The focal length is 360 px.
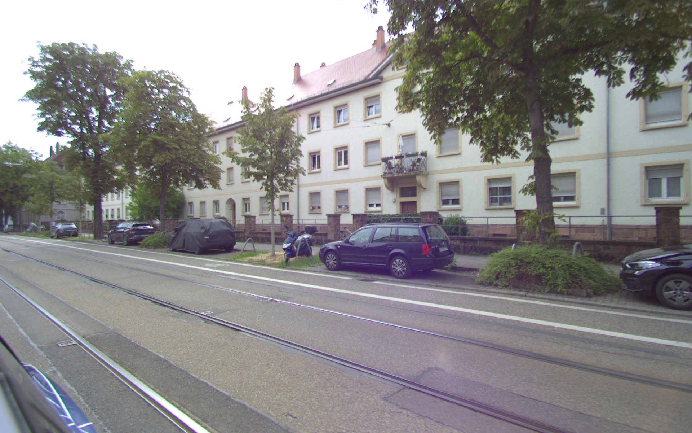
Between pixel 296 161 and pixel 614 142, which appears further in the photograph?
pixel 614 142

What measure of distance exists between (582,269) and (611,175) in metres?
10.7

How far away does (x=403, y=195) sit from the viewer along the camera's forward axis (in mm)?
22758

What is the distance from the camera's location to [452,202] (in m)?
20.3

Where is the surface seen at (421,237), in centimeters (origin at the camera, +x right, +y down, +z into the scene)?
(246, 66, 1091)

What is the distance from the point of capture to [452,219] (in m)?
17.0

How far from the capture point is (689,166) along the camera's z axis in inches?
543

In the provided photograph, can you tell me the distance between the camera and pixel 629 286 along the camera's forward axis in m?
7.71

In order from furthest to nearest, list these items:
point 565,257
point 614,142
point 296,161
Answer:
point 614,142, point 296,161, point 565,257

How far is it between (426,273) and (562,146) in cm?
1097

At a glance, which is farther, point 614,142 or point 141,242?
point 141,242

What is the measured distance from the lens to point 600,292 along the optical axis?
23.7ft

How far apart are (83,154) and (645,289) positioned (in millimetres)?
35643

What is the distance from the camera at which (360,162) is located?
80.0 ft

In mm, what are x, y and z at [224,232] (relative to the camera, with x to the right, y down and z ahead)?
(-5641, 825, 17431)

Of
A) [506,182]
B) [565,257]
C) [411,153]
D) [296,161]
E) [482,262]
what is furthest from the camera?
[411,153]

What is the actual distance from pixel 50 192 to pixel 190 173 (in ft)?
102

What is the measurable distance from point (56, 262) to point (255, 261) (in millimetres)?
7749

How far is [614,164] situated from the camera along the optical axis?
1531 centimetres

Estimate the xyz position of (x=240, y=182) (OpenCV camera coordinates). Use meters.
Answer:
(-9.45, -3.00, 33.86)

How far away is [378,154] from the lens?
2356 centimetres

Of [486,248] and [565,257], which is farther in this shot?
[486,248]

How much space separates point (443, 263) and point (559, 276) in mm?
2672
